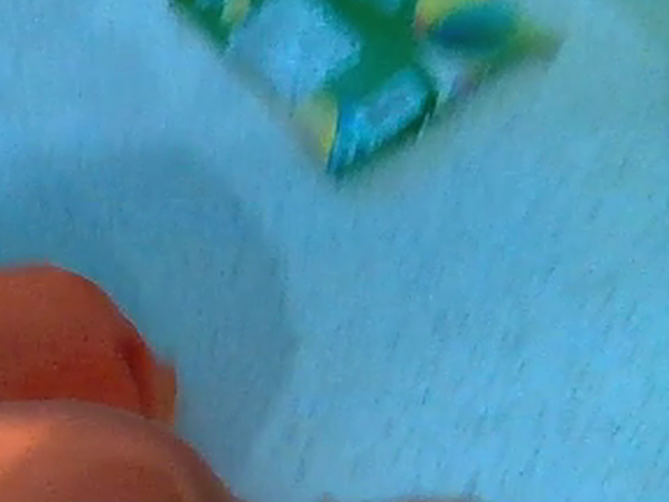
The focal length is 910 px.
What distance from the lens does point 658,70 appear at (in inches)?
19.60

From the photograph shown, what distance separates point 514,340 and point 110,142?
0.746 feet

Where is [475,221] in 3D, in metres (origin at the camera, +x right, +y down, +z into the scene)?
(0.067, -0.014, 0.463)

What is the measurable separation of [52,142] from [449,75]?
0.685 ft

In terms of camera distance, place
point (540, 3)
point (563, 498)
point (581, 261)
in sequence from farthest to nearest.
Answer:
point (540, 3), point (581, 261), point (563, 498)

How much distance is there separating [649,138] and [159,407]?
276 mm

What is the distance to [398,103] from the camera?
0.461 metres

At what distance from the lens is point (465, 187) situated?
1.542ft

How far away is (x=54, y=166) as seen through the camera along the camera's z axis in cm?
47.1

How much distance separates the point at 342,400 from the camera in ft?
1.398

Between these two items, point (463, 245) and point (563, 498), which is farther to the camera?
point (463, 245)

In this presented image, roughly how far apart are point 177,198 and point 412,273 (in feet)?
0.406

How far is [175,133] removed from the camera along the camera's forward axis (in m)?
0.480

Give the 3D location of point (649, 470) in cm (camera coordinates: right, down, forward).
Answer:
(13.4, 9.6, 41.8)

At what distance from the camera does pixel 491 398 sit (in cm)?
42.9

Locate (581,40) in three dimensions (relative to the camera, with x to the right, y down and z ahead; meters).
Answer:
(0.126, -0.109, 0.505)

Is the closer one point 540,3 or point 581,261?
point 581,261

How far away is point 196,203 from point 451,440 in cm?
17.0

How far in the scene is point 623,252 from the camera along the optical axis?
458mm

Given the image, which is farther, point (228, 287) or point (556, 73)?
point (556, 73)

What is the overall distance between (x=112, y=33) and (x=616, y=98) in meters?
0.269

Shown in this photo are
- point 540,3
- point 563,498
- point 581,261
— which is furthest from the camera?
point 540,3

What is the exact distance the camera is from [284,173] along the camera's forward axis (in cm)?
47.1
